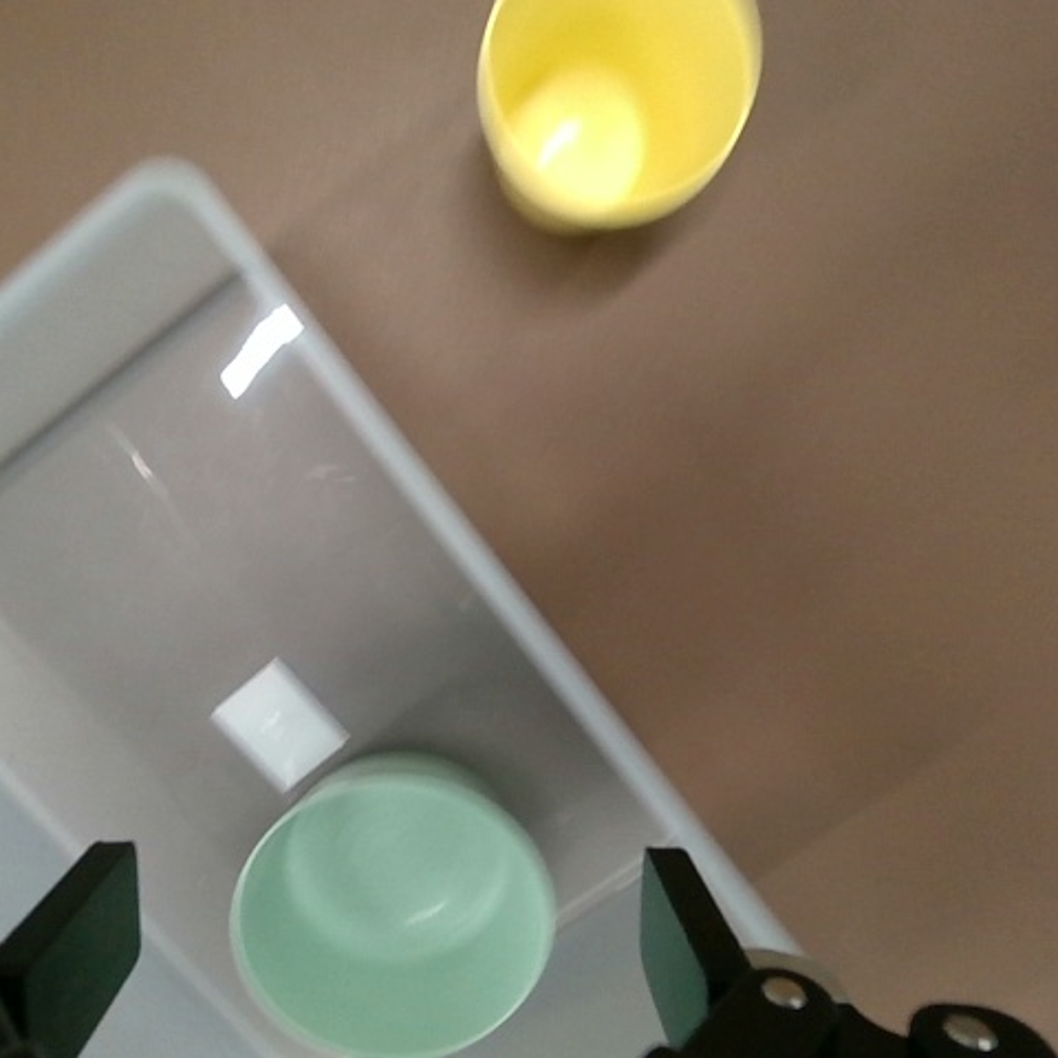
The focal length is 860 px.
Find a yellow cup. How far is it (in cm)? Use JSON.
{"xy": [613, 100], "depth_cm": 30.5}
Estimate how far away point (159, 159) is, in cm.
30.7
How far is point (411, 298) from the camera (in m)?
0.318
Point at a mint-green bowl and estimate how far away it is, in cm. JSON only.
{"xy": [393, 904], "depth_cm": 36.6}
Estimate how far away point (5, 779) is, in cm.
35.0
